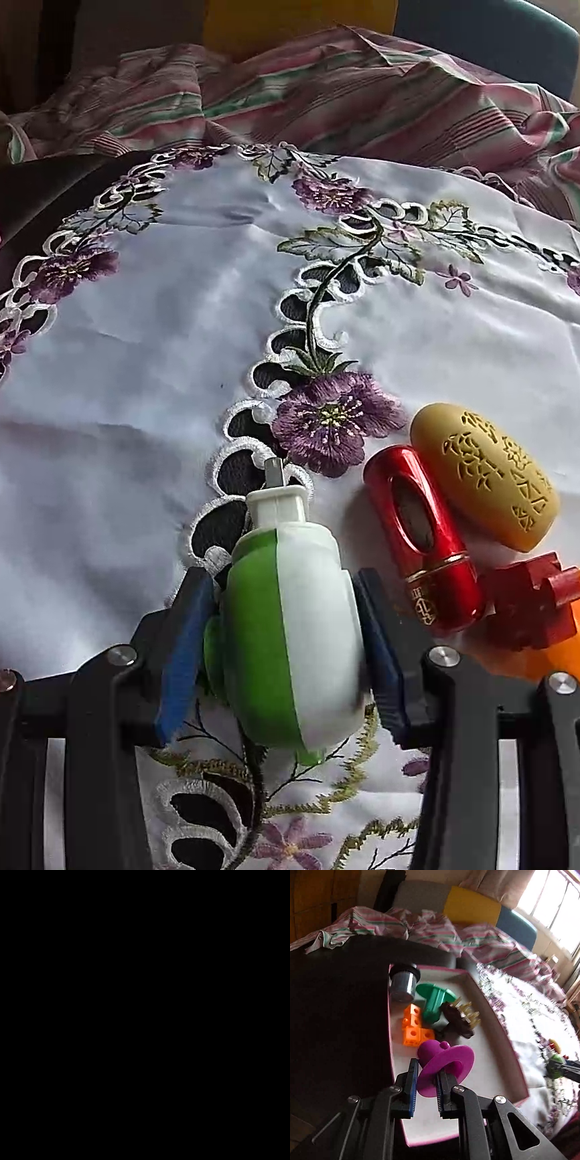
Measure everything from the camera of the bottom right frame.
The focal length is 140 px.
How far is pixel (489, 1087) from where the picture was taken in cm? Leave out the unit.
17.5
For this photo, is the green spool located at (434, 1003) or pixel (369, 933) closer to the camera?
green spool located at (434, 1003)
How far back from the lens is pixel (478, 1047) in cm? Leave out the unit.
21.7
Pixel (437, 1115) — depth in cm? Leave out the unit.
13.5
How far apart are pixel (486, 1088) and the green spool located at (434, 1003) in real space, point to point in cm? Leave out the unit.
15.1
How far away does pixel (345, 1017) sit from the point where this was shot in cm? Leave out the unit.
19.4
